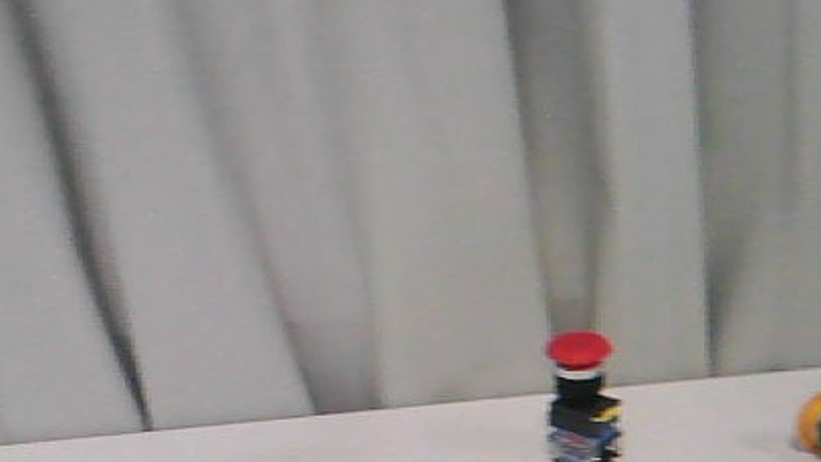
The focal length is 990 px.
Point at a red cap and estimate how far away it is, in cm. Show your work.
Pixel: (577, 350)
Opposite edges: (547, 350), (610, 350)
Apparent size = 610 - 547 = 63 px
Physical size ≈ 3.5 cm
Distance from the camera = focal length · physical size / apparent size = 990 · 3.5 / 63 = 55.0 cm
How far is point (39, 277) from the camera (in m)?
0.62
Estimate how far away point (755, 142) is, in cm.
62.2
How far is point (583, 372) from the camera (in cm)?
55.1
